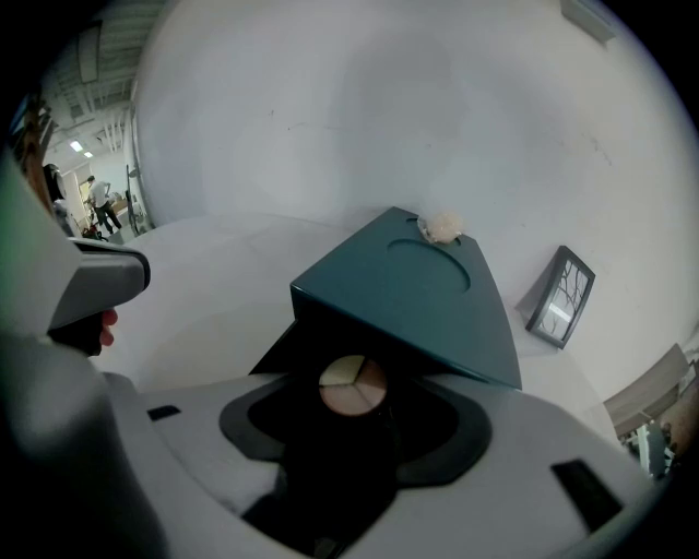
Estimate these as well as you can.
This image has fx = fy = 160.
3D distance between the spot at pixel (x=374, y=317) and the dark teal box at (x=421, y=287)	0.05 m.
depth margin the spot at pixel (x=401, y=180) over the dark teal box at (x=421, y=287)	0.12 m.
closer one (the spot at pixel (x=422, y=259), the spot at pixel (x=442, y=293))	The spot at pixel (x=442, y=293).
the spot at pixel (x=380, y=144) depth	0.21 m.
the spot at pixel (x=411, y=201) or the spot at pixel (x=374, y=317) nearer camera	The spot at pixel (x=374, y=317).
